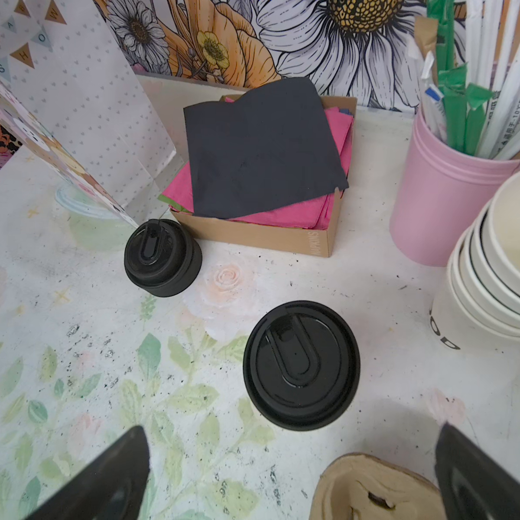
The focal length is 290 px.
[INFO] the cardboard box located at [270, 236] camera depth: 35.8 cm
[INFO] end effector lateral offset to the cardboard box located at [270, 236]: left by 2.9 cm
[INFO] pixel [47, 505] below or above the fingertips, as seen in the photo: below
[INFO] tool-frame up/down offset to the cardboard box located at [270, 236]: down by 3.6 cm
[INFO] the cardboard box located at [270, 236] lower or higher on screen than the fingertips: higher
